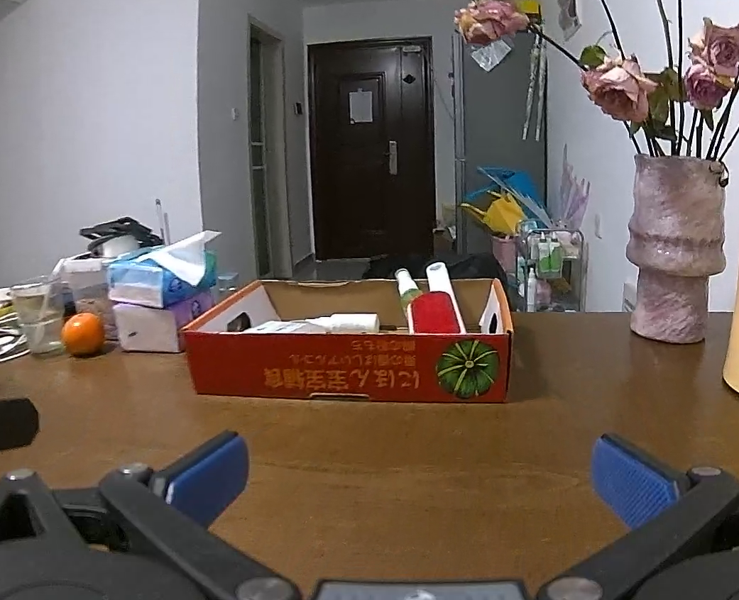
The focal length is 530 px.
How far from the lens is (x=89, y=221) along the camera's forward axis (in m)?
2.972

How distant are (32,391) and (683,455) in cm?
70.3

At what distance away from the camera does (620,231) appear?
1617 millimetres

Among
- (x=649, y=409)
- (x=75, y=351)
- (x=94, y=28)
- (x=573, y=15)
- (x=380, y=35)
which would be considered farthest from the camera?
(x=380, y=35)

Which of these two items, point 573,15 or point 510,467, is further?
point 573,15

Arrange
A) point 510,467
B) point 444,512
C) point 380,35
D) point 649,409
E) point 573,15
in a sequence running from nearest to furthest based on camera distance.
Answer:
point 444,512, point 510,467, point 649,409, point 573,15, point 380,35

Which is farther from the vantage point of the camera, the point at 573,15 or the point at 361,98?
the point at 361,98

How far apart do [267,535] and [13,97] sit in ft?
12.551

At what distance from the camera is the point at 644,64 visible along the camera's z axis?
1.276 m

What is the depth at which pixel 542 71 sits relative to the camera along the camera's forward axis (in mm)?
2853

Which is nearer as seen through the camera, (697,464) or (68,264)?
(697,464)

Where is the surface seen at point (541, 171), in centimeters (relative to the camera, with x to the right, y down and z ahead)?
(102.8, -78.8, 302.3)

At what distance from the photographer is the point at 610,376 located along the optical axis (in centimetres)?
52.4

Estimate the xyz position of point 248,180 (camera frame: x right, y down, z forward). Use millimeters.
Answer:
(-870, -850, 3653)

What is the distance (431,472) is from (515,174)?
2545mm

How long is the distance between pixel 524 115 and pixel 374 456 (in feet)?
9.745

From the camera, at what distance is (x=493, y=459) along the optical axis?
0.392 meters

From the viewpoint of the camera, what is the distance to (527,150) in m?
3.008

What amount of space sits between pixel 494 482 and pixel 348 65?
191.86 inches

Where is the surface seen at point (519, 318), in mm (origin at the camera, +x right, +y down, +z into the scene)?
(214, 26, 734)

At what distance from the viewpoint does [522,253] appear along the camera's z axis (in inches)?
87.67

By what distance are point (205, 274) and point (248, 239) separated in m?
3.044

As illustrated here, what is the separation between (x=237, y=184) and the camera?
3.437 m
